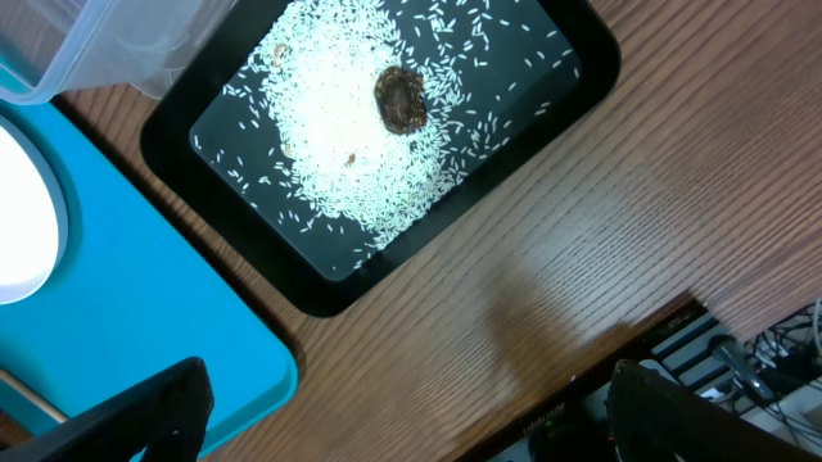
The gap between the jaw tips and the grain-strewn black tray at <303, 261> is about 26.1 centimetres.
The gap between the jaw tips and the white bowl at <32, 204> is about 40.1 centimetres.
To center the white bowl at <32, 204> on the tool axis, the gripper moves 31.3 centimetres left and 5.2 centimetres down.
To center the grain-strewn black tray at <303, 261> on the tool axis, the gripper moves 8.6 centimetres left and 9.4 centimetres down.
